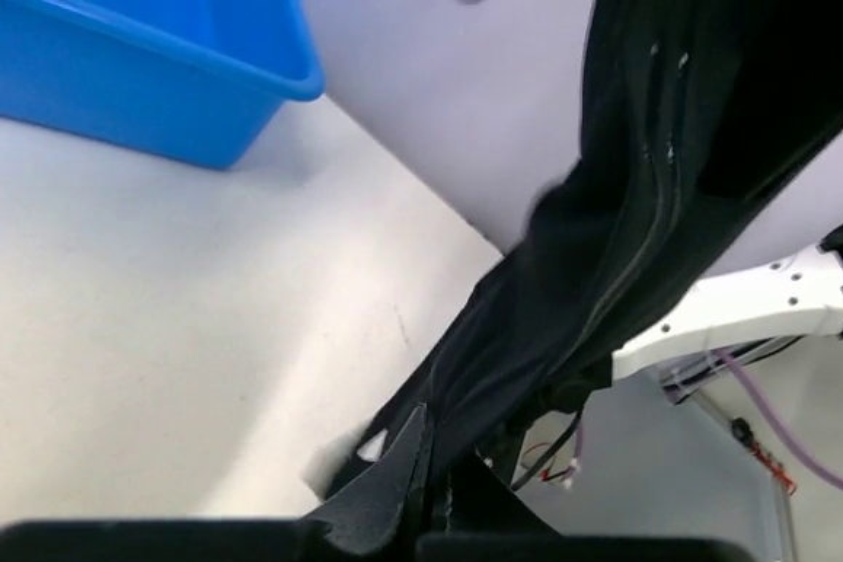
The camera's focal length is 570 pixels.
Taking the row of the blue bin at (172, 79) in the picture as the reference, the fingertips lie below it.
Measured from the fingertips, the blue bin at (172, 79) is 39.0 cm away.
